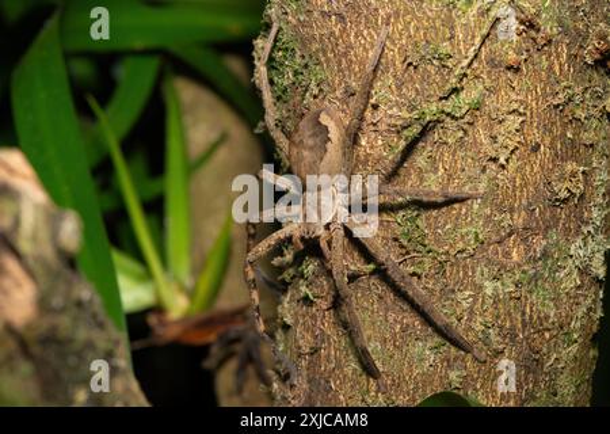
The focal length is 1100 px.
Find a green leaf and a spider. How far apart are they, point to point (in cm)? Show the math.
Green leaf: at (63, 155), depth ≈ 36.6 cm
Spider: at (331, 238), depth ≈ 31.7 cm
Offset across the image ≈ 9.2 cm
Depth offset = 36.6 - 31.7 = 4.9 cm
Straight-line distance = √(offset across the image² + depth offset²) = √(9.2² + 4.9²) = 10.4 cm
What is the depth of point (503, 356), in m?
0.294
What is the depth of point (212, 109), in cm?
46.0
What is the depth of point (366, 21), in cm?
28.5
